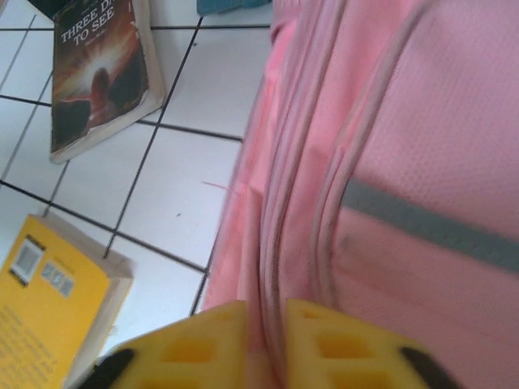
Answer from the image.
Q: Please estimate the fingertips' distance from the bag at (405, 138). (in millimetres) Reply in plain English.
A: Around 76 mm, I'd say.
